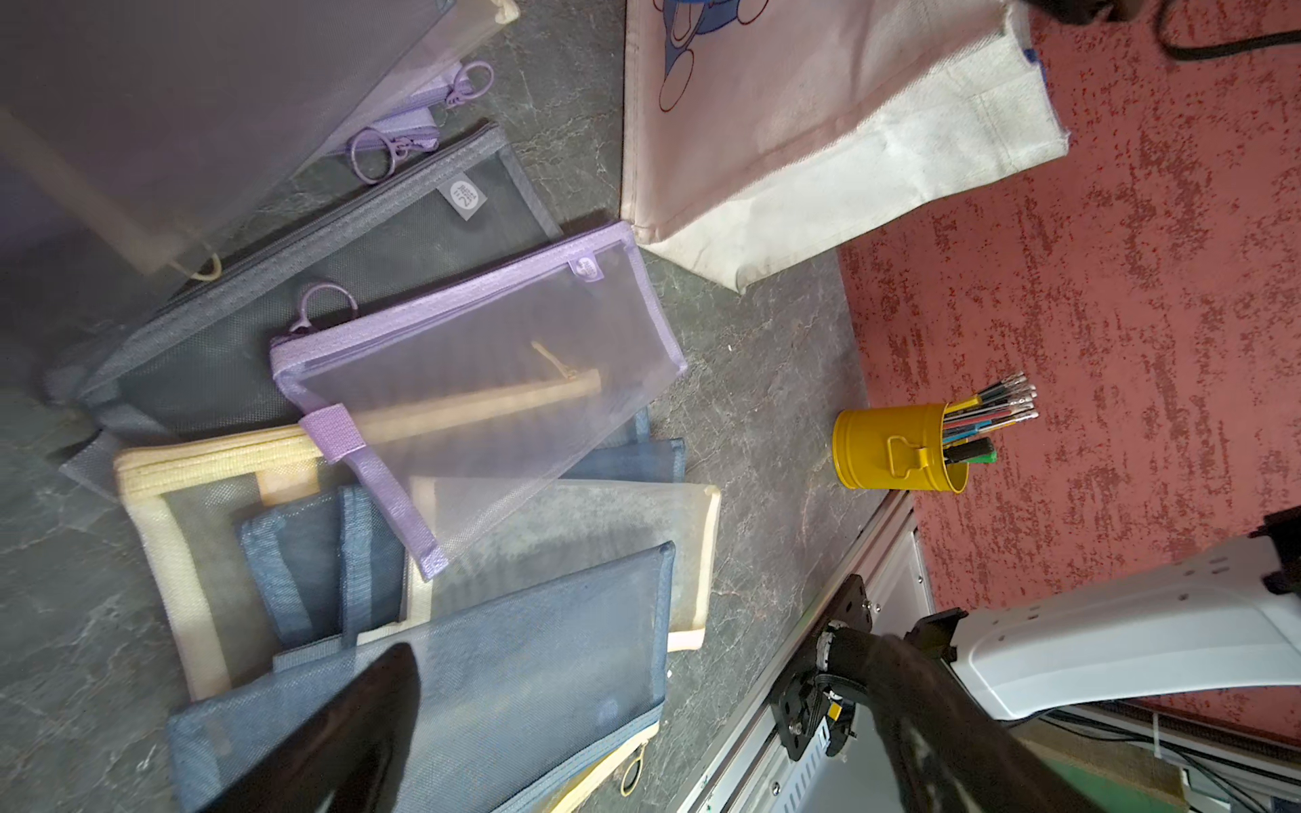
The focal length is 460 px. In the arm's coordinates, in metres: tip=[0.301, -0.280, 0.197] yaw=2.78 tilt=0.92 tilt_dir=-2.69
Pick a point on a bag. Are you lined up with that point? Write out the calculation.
Bag: pixel (806, 120)
Where the gripper would land if lowered straight down: (426, 565)
Error right in the image ≈ 0.149 m
Error up in the image ≈ 0.216 m
Image right, in the arm's axes = (cos(yaw), sin(yaw)) = (cos(2.78), sin(2.78)) = (-0.935, 0.354)
Image up, in the arm's axes = (-sin(yaw), cos(yaw)) = (-0.354, -0.935)
Move = error right × image right + error up × image up = 0.149 × (-0.935, 0.354) + 0.216 × (-0.354, -0.935) = (-0.216, -0.149) m
Target = tip + move = (0.301, -0.280) + (-0.216, -0.149) = (0.085, -0.429) m
Length of the move = √((-0.216)² + (-0.149)²) = 0.262 m
Lined up (within 0.02 m)? 0.262 ≥ 0.02, so no
